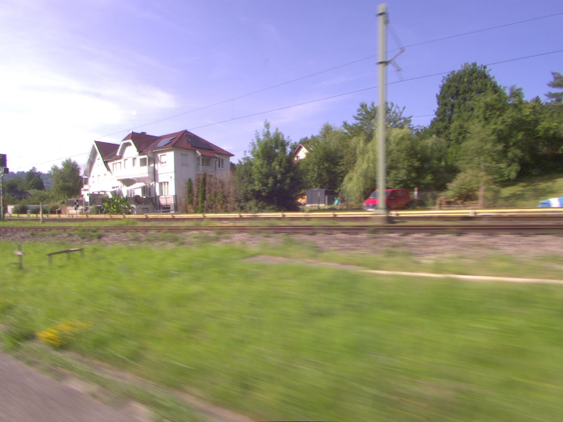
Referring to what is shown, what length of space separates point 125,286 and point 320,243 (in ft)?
15.6

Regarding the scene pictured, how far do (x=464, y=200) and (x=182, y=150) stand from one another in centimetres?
3597

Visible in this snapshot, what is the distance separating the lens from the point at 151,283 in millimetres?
5977

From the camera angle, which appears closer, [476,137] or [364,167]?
[476,137]

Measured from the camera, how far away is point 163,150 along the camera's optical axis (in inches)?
1884

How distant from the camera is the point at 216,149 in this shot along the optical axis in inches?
2061

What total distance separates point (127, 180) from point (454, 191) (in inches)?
1843

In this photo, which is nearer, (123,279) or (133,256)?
(123,279)

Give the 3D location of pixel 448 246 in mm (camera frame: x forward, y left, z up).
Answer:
(7330, -3619, -740)

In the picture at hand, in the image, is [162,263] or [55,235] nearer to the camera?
[162,263]

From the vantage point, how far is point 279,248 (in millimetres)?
8446

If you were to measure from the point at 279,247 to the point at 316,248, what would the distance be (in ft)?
2.97

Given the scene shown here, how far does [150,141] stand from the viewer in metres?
52.0

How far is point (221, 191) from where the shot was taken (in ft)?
107

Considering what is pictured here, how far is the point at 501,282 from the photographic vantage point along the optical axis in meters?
4.97

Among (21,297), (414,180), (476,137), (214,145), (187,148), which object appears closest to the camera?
(21,297)

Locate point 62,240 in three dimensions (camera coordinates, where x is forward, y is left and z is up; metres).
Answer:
(13.85, 8.52, -1.10)

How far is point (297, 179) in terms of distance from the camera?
30234 millimetres

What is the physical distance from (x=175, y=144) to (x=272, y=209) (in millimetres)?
22551

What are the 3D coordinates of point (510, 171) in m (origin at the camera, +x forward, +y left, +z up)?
(32.27, -21.95, 3.71)

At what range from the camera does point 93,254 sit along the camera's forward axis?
990 centimetres

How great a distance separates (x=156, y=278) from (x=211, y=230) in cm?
558

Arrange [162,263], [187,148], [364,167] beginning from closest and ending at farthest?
[162,263], [364,167], [187,148]
